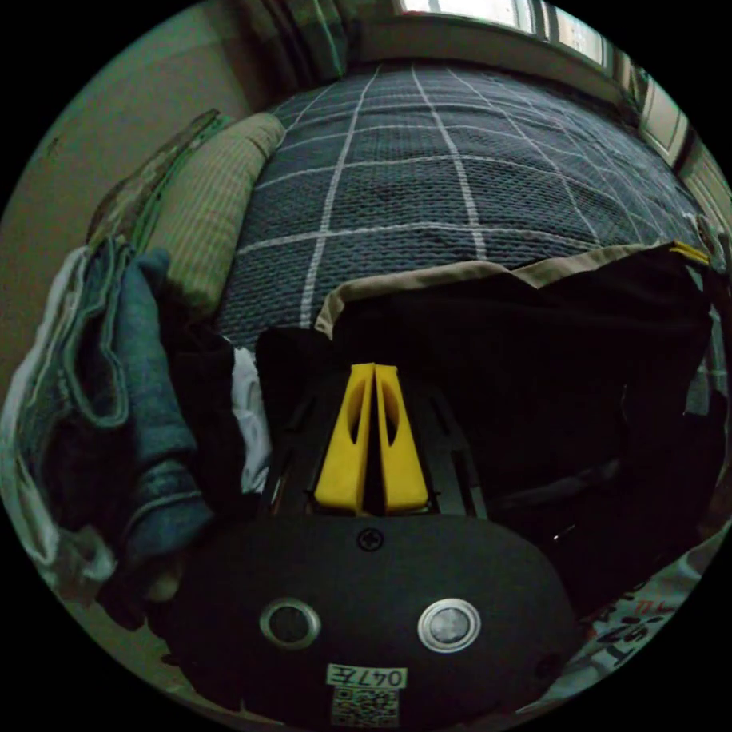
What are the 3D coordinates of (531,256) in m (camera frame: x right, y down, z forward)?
(0.245, -0.165, 0.258)

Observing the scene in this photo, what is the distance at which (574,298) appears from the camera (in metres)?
0.213

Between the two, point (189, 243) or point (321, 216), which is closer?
point (189, 243)

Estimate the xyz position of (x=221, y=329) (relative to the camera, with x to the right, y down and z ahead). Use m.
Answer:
(-0.243, -0.061, 0.334)

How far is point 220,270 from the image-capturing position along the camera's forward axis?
1.041 feet

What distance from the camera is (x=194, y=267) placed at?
262mm

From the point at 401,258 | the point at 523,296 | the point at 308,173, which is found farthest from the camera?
the point at 308,173

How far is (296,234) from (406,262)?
20.7 centimetres

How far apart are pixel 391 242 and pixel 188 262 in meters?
0.307

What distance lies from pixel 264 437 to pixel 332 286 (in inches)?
8.56

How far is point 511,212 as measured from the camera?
0.282 metres

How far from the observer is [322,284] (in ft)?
1.030

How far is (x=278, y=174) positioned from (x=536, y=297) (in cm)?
60.6

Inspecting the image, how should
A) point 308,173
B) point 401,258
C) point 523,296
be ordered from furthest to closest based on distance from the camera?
1. point 308,173
2. point 401,258
3. point 523,296

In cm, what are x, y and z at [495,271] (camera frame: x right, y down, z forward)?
(16.5, -12.3, 24.6)

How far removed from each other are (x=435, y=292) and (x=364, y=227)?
176 mm

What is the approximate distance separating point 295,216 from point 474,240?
321 mm

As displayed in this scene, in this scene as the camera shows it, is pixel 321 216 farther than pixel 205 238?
Yes

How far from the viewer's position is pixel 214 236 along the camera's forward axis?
289 mm

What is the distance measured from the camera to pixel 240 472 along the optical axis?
180 mm

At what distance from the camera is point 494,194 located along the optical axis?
0.298 m

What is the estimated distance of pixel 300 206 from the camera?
0.367 m
